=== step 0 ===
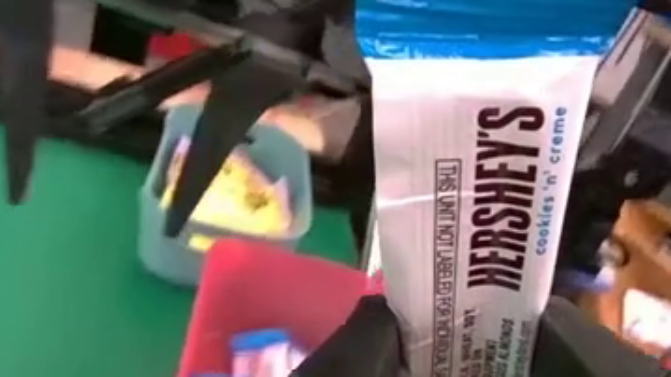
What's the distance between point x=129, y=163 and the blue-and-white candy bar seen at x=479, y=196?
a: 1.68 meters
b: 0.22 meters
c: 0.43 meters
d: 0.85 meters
c
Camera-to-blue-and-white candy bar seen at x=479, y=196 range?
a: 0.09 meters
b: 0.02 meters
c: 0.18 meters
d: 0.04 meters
a
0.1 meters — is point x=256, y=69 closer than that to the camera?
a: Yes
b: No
b
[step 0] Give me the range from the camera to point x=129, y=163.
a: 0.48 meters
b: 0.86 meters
a
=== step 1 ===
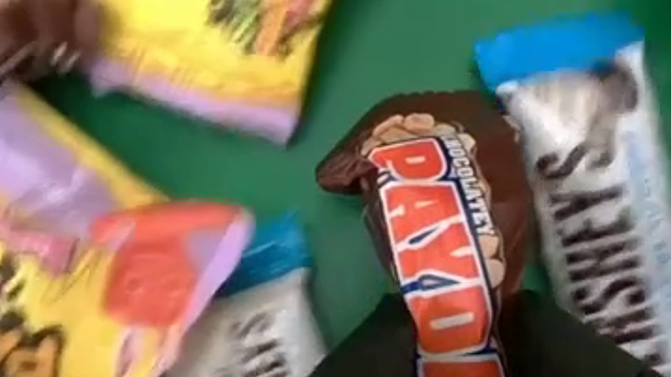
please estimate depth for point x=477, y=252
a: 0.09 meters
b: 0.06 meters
a
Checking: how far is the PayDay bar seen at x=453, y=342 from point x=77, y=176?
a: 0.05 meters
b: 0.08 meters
b
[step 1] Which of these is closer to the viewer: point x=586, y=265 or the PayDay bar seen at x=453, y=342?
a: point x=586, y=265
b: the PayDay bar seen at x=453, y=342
b
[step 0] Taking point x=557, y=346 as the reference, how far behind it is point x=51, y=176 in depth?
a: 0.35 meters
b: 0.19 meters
a
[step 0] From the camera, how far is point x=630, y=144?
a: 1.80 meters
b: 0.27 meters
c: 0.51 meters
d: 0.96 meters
c
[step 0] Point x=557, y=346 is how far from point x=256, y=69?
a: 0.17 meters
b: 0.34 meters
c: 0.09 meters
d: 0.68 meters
a
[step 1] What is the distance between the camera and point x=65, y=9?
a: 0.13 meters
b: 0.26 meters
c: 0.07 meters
a
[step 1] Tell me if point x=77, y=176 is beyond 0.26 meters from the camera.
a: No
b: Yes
a
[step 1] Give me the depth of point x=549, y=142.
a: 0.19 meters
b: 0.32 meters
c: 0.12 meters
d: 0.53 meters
c
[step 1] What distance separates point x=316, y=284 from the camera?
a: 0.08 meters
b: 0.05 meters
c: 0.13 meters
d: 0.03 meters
c
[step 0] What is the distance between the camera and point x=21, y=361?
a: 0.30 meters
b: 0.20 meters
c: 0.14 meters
a
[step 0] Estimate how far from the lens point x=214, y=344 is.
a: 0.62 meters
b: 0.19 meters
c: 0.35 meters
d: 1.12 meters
c
